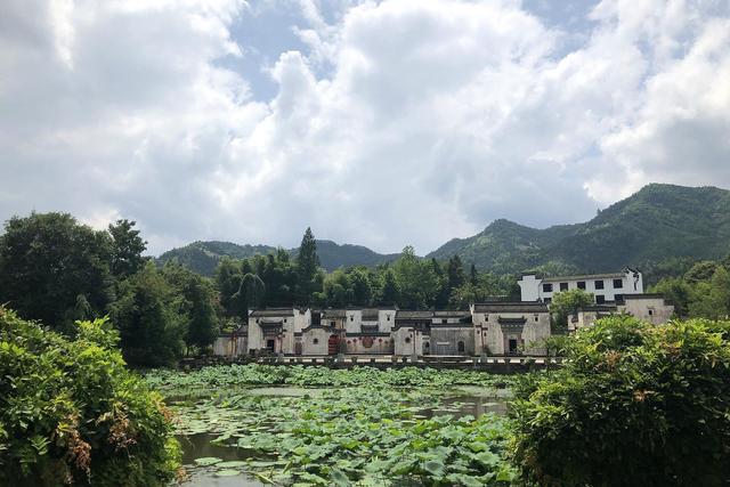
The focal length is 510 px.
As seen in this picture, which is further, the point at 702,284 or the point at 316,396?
the point at 702,284

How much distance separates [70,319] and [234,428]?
21.7m

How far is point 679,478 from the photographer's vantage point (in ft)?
18.3

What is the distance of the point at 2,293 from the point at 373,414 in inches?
1116

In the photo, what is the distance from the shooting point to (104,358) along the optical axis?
5449mm

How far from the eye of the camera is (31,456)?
166 inches

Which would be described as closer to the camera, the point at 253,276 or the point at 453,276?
the point at 253,276

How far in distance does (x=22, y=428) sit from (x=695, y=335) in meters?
6.86

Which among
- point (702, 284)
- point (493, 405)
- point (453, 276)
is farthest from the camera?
point (453, 276)

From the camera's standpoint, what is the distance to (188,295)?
1742 inches

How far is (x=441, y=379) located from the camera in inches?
1118

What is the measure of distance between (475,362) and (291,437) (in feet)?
81.9

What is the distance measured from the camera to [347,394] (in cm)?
2117

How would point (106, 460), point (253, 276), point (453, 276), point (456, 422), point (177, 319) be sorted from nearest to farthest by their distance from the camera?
point (106, 460)
point (456, 422)
point (177, 319)
point (253, 276)
point (453, 276)

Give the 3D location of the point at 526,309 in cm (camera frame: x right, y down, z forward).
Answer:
(1411, 578, 4481)

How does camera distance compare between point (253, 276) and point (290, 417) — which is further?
point (253, 276)

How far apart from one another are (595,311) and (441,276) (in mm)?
30579

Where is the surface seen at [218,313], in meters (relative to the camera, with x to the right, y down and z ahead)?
(-16.03, 7.61, 56.06)

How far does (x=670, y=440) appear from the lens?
5.54 metres

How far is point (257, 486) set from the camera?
8.42 meters

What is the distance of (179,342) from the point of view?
119 feet

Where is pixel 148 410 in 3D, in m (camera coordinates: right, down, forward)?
(-2.28, 1.75, 5.40)

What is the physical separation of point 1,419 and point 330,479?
5576 millimetres
